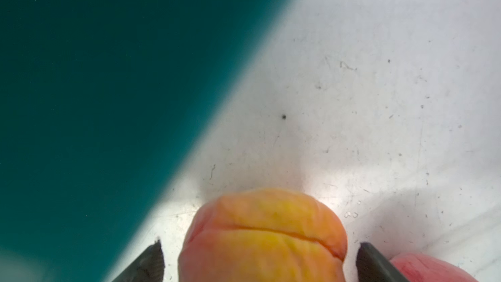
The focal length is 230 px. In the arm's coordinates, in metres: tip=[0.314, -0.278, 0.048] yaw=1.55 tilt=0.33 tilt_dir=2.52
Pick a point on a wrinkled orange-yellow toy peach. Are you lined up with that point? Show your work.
Wrinkled orange-yellow toy peach: pixel (265, 274)
Spot straight below the gripper: (255, 252)
Gap right in the picture ≈ -0.001 m
Gap up in the picture ≈ 0.010 m, ignoring height (the point only appears below the landing spot because of the viewpoint)
Picture right, in the arm's axes = (cos(yaw), sin(yaw)) = (cos(1.55), sin(1.55)) = (0.021, 1.000)
Picture up, in the arm's axes = (-sin(yaw), cos(yaw)) = (-1.000, 0.021)
Move = gap right × picture right + gap up × picture up = -0.001 × (0.021, 1.000) + 0.010 × (-1.000, 0.021) = (-0.010, -0.001) m
Goal = tip + move = (0.314, -0.278) + (-0.010, -0.001) = (0.304, -0.279) m
Distance to move = √((-0.010)² + (-0.001)²) = 0.010 m
Lined up (within 0.02 m)? 0.010 < 0.02, so yes
